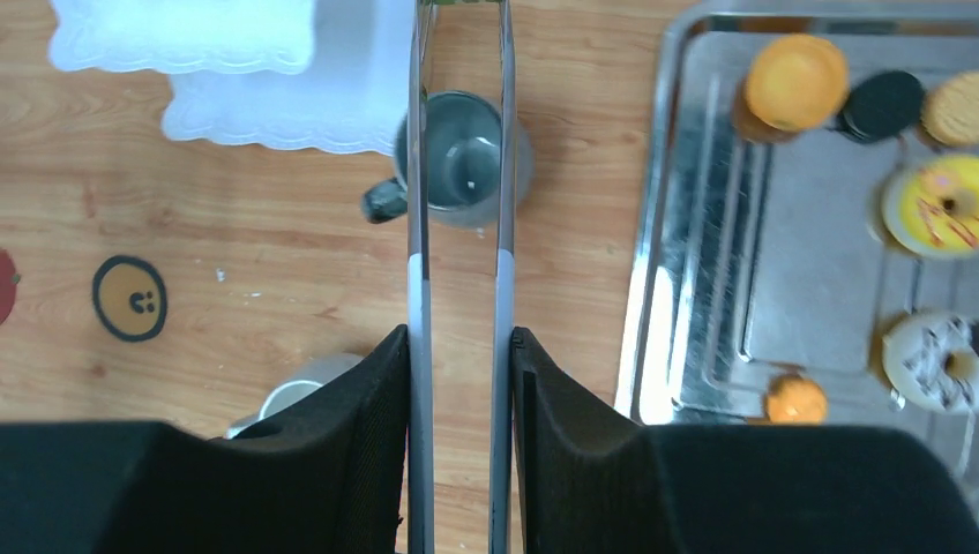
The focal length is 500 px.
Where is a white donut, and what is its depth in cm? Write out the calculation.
Pixel: (929, 341)
Edges: (931, 312), (931, 409)
Apparent span = 409 − 312 = 97 px
Real span ≈ 6.3 cm
Depth = focal length × real span / apparent span = 500 × 6.3 / 97 = 32.5 cm
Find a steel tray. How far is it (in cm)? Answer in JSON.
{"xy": [769, 287], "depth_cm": 36.7}
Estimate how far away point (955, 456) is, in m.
0.345
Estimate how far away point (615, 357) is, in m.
0.392
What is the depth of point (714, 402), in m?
0.376
